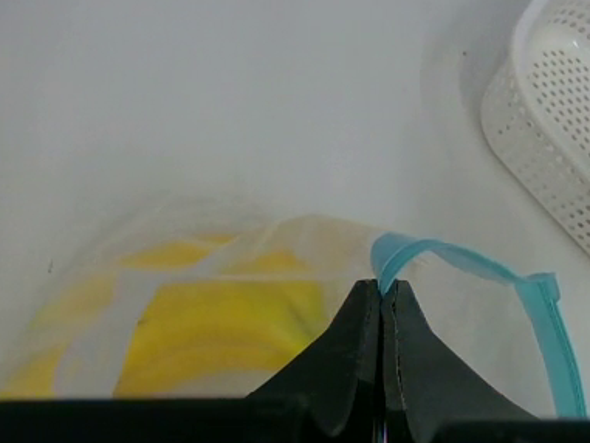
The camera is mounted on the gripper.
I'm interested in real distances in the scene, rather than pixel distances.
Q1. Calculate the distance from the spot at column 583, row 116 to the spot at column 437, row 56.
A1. approximately 16.2 centimeters

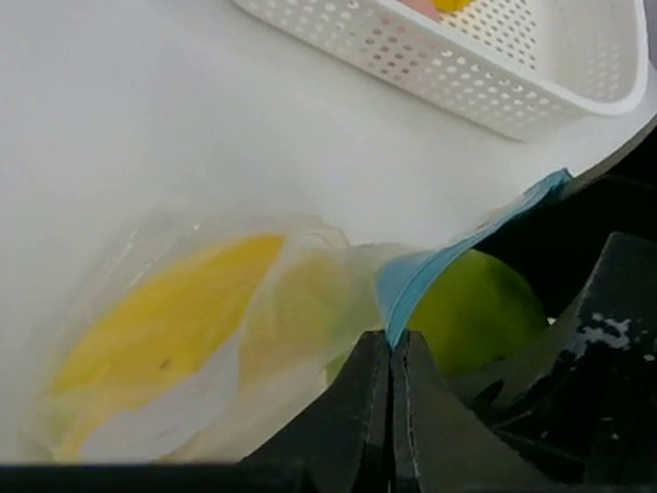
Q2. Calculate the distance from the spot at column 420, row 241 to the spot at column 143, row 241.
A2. approximately 18.0 centimeters

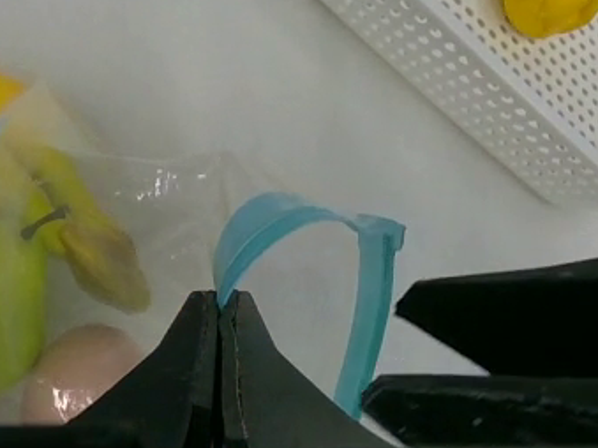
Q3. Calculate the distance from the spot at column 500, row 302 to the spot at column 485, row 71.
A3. approximately 22.2 centimeters

